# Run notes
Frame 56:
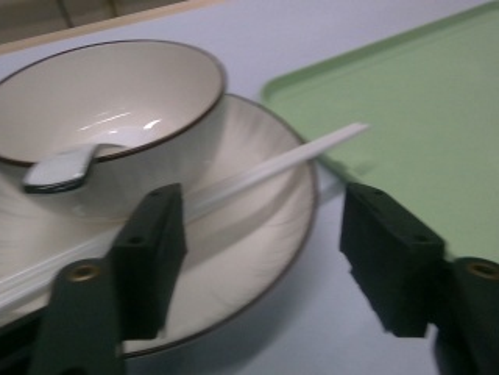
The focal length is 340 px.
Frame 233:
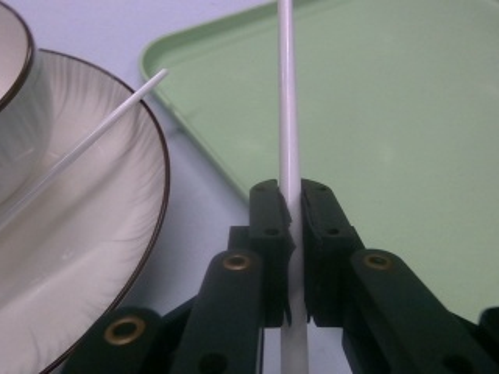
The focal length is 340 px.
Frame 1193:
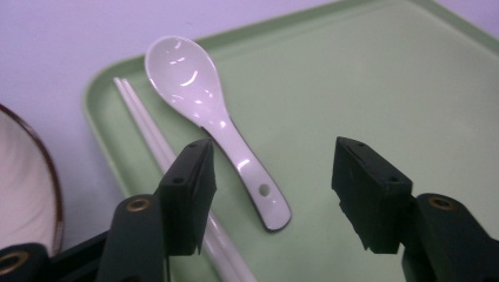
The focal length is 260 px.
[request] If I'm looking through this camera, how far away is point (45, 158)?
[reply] Approx. 0.102 metres.
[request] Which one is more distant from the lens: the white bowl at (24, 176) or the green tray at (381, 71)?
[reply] The green tray.
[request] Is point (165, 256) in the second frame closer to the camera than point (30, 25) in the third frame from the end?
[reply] Yes.
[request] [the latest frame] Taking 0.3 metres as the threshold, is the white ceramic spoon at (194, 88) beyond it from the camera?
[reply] No.
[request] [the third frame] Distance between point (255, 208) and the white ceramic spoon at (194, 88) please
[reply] Approx. 0.084 metres.
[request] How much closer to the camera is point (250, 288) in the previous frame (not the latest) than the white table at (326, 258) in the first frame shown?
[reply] 0.122 metres.
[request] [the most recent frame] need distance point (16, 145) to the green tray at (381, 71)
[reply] Approx. 0.253 metres.
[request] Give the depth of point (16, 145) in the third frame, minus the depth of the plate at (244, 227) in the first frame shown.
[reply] -0.076 metres.
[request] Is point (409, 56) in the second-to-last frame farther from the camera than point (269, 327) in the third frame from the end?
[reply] Yes.
